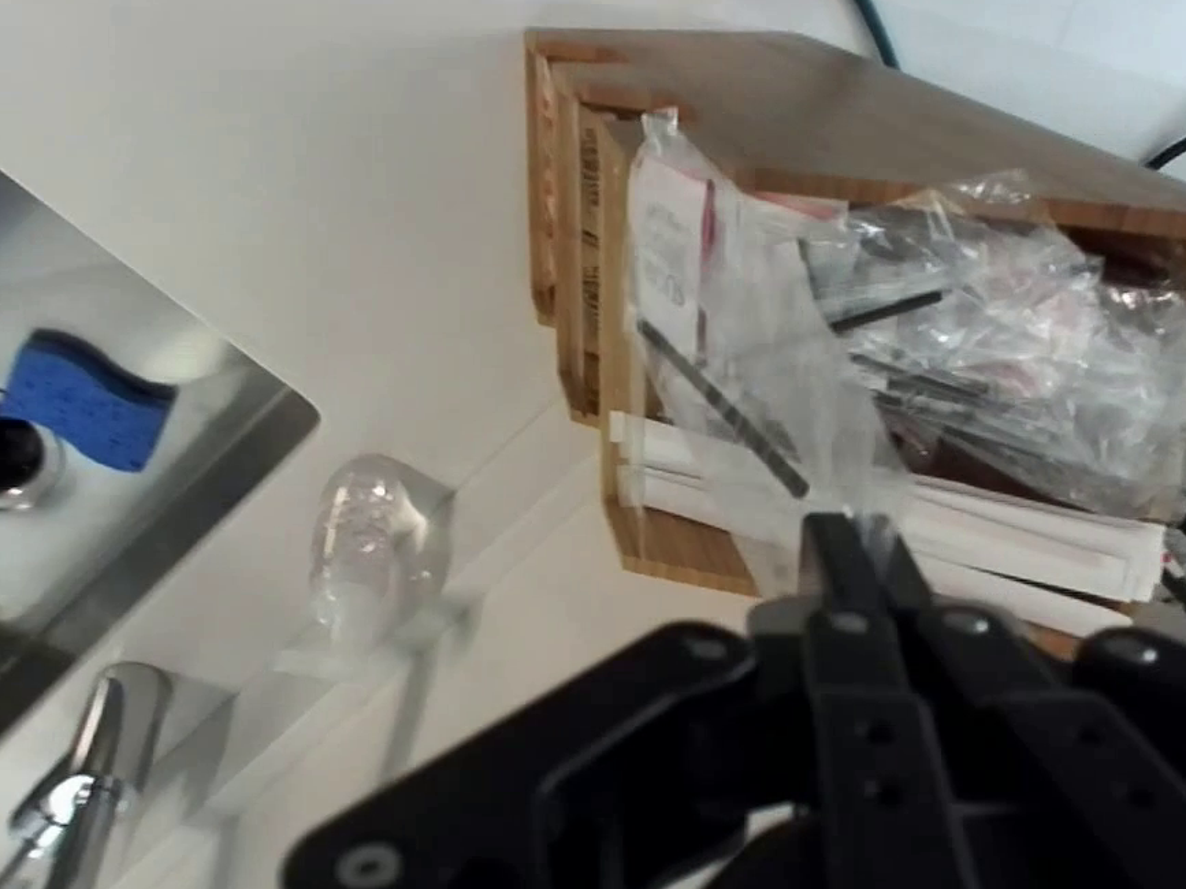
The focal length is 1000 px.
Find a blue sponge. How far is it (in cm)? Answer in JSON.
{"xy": [75, 394], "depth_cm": 79.0}
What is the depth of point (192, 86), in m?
0.57
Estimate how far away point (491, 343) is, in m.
0.70
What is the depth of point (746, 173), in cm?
32.1
